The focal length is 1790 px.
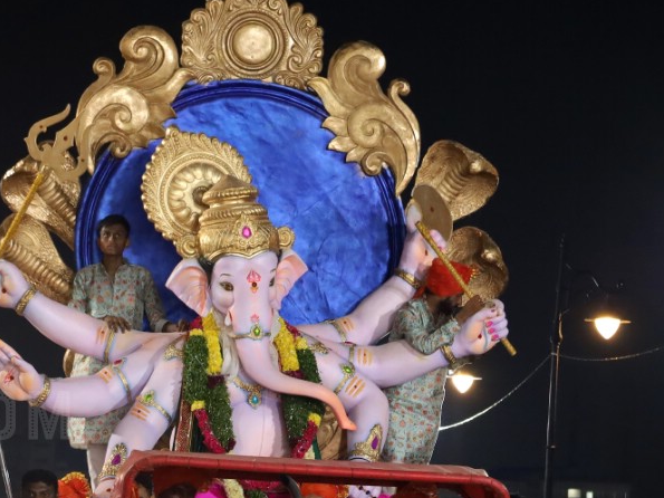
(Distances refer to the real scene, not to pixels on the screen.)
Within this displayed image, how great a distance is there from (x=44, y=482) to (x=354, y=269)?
12.2 ft

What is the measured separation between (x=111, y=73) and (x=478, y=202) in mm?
3064

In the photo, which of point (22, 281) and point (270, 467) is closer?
point (270, 467)

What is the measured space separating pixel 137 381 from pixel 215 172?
67.7 inches

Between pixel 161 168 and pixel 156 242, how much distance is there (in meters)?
0.70

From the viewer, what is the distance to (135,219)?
13758 mm

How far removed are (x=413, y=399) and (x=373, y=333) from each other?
59cm

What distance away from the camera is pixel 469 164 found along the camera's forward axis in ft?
46.0

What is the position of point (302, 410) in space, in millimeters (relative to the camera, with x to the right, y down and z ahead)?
(-210, 1164, 12918)

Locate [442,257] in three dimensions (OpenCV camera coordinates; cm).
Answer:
(84, 6, 1369)

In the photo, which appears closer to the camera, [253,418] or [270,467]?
[270,467]

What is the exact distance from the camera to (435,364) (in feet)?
44.6

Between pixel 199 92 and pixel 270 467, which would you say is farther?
pixel 199 92

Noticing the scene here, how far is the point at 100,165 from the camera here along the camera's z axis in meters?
13.6

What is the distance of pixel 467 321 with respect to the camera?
13.5 metres

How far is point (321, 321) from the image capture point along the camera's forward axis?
13.9 metres

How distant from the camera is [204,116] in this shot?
13708 mm

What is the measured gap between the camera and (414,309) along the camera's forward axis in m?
13.8

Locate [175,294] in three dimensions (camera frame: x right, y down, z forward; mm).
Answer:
(-1161, 337, 13246)

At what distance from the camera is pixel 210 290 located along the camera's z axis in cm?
1292

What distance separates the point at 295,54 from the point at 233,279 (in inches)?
82.3
